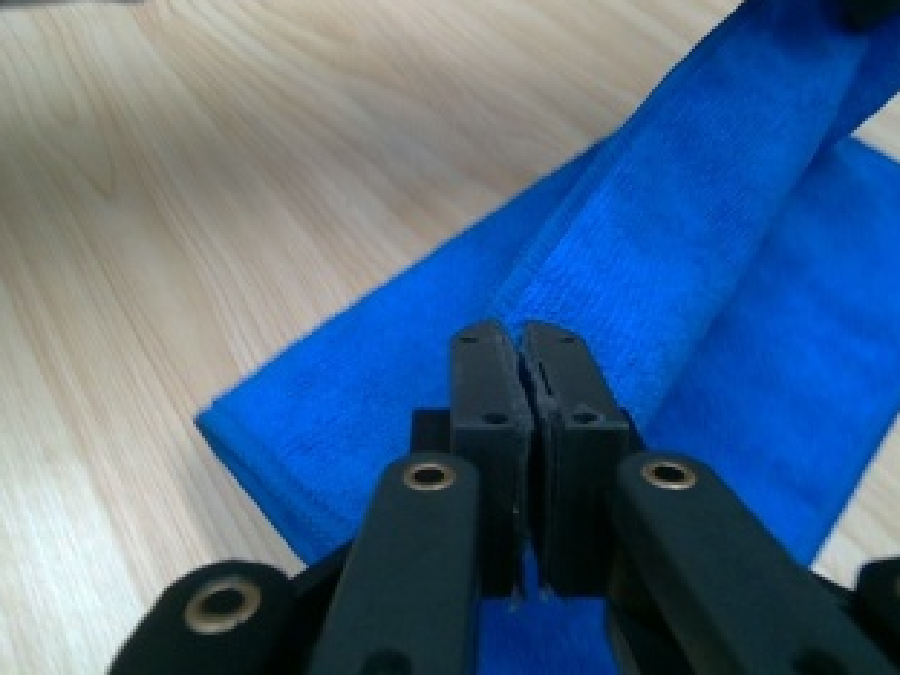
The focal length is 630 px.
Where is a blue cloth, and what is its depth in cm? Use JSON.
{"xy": [685, 206], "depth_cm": 17.5}
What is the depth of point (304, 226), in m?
0.23
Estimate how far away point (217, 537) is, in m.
0.16
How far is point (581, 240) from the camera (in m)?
0.16
